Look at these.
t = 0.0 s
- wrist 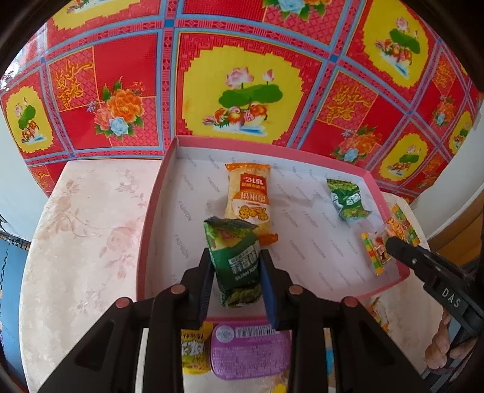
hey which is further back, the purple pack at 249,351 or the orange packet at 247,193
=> orange packet
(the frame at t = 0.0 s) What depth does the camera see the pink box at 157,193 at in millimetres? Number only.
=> 156
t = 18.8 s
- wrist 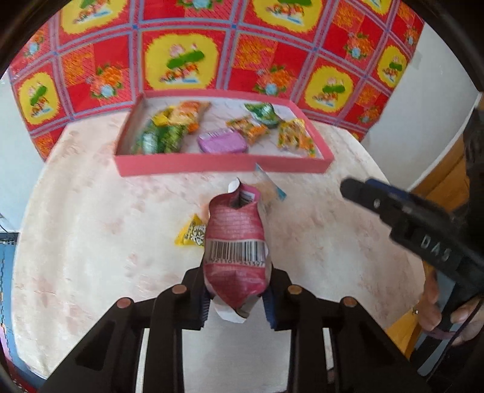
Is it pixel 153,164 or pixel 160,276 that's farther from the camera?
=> pixel 153,164
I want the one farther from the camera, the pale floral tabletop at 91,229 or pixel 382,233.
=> pixel 382,233
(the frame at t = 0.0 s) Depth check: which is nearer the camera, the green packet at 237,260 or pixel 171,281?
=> green packet at 237,260
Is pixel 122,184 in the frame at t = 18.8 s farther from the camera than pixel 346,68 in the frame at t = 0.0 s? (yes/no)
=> yes
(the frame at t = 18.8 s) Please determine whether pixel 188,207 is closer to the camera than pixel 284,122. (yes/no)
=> yes
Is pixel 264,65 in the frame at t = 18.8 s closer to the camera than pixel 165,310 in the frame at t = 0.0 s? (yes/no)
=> no
